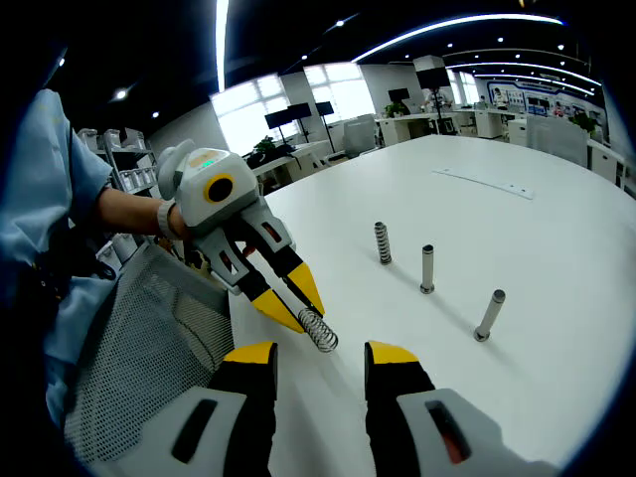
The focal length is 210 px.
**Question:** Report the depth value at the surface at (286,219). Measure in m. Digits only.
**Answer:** 0.517

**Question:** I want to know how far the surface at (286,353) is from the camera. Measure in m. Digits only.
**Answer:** 0.206

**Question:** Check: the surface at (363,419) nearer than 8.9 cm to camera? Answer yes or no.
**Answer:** No.

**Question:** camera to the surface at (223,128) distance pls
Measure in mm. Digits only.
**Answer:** 3864

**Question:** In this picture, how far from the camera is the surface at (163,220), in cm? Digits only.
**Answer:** 20.1

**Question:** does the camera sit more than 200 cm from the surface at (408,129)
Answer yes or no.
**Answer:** Yes.

